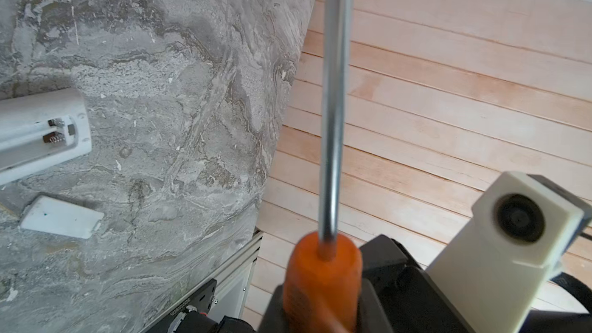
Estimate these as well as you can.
**Question:** I'm curious how wide the white battery cover at (61,217) is. A rough figure will do. Spell it out.
**Answer:** Twenty-eight millimetres.

**Question:** Which object has the greater depth, the table at (151,103) or the white battery cover at (61,217)?
**Answer:** The table.

